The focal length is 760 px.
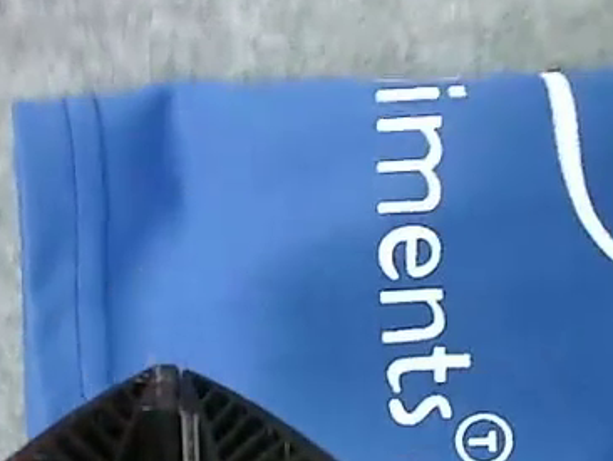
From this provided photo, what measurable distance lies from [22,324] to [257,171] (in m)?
0.062

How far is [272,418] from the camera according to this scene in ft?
0.365

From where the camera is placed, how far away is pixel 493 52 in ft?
0.571

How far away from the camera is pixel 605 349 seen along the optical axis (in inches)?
6.88

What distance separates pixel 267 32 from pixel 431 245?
58 millimetres

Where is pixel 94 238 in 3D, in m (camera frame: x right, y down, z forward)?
(-0.046, 0.002, 0.160)

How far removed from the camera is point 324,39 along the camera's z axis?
0.170 meters

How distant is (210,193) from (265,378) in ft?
0.138

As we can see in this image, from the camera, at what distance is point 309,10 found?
169 mm

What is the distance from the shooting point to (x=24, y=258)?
0.518 feet

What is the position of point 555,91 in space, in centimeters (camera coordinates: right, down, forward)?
(5.2, -2.9, 17.3)

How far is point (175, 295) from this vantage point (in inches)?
6.47

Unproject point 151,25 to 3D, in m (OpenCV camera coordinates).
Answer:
(-0.034, -0.045, 0.165)

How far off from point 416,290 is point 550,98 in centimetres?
5.0

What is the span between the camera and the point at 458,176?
0.171 metres

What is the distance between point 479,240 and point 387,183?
23 millimetres

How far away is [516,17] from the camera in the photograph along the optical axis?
0.175 metres

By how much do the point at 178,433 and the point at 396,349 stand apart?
68 millimetres
